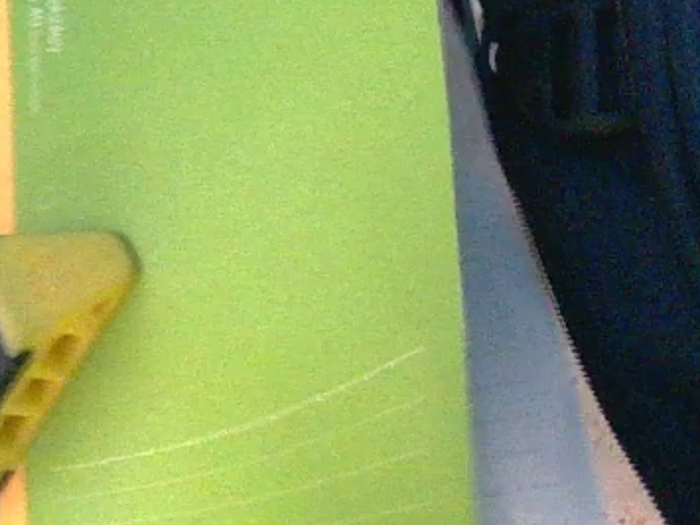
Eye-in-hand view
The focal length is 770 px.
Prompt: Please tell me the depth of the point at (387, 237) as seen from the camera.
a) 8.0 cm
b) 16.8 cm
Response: b

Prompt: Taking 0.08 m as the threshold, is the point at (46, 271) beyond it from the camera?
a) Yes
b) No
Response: a

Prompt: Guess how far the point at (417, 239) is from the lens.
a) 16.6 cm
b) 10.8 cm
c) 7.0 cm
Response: a

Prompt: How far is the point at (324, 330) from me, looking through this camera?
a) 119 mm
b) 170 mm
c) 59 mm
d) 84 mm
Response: b

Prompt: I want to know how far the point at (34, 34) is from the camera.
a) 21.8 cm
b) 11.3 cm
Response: a

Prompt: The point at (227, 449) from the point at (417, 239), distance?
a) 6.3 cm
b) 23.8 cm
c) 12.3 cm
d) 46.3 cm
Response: a

